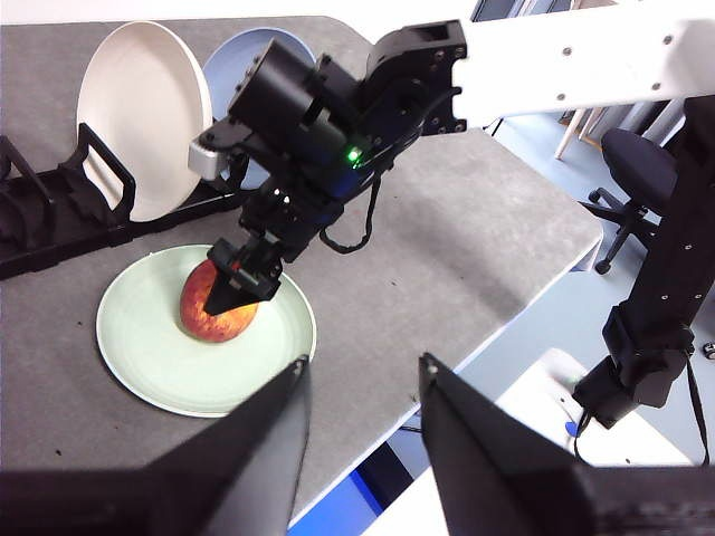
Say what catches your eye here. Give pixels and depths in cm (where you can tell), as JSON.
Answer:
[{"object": "chair", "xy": [637, 180], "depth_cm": 208.6}, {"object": "cream-white plate", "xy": [140, 101], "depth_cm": 54.9}, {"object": "plate rack", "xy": [67, 223], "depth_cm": 51.9}, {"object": "blue plate", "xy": [240, 67]}, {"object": "green plate", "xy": [146, 347], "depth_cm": 46.5}]

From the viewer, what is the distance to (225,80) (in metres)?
0.652

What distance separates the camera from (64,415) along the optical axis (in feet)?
1.343

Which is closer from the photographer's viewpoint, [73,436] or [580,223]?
[73,436]

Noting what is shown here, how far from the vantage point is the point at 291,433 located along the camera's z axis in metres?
0.107

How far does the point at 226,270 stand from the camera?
1.318 ft

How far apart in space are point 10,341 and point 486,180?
74.1cm

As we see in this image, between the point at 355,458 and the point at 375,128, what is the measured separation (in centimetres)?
30.3

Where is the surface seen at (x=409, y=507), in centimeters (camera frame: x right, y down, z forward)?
(3.9, 21.6, 46.0)

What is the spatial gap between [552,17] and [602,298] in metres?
2.092

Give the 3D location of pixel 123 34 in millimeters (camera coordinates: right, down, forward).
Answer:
(-249, -242, 524)

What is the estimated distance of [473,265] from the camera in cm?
73.0

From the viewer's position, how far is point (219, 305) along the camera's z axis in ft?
1.402

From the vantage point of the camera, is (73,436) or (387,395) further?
(387,395)

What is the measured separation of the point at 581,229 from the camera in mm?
910

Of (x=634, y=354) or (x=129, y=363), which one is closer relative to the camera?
(x=129, y=363)

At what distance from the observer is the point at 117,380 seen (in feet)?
1.453

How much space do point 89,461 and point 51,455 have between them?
2.8 centimetres
